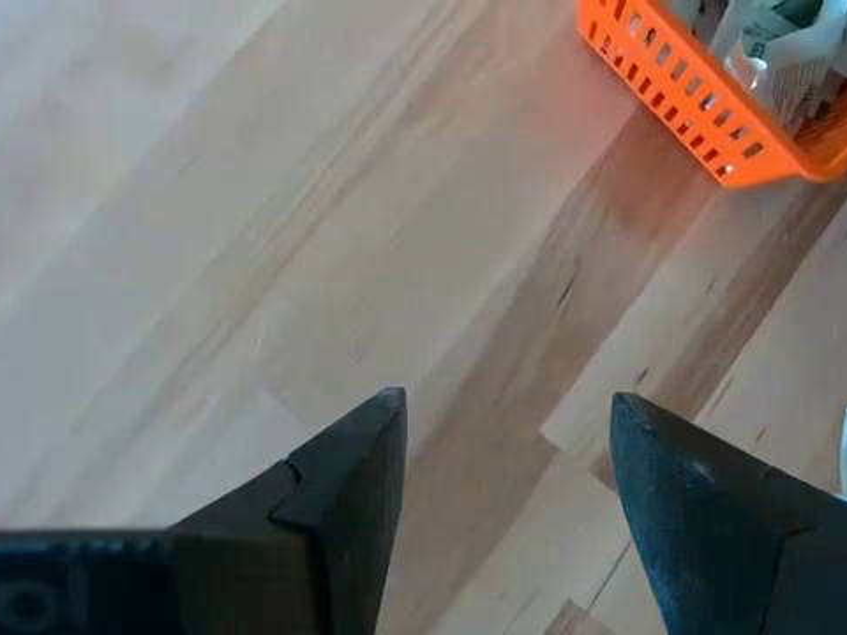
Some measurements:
horizontal and vertical gripper correction for the orange bin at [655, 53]: right: 0.052 metres / up: 0.074 metres
remaining fingertip advance to the orange bin: 0.108 metres
